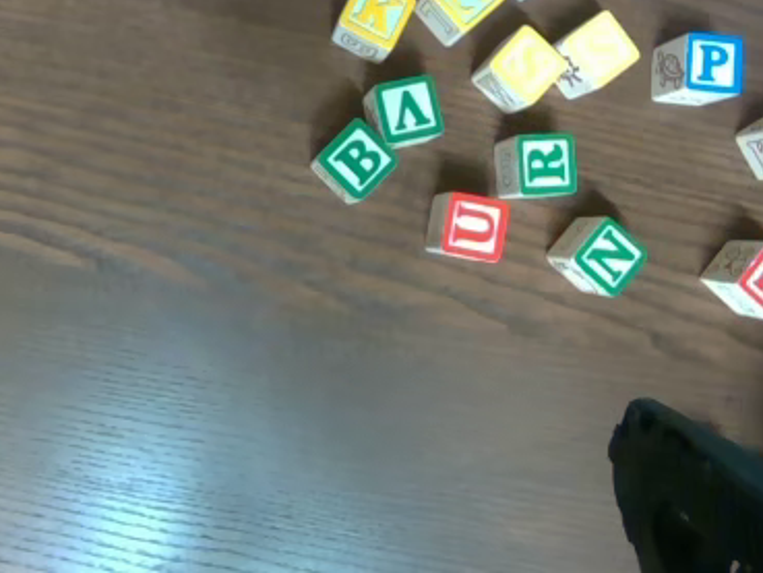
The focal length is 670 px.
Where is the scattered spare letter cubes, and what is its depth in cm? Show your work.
Pixel: (524, 65)
Opposite edges: (490, 101), (547, 44)
Span in pixels = √((547 − 490)² + (101 − 44)²) = 81 px
Real span ≈ 3.9 cm
Distance = focal length × real span / span in pixels = 670 × 3.9 / 81 = 32.3 cm
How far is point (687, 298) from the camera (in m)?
0.36
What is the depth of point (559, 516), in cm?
35.4
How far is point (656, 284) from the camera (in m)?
0.36
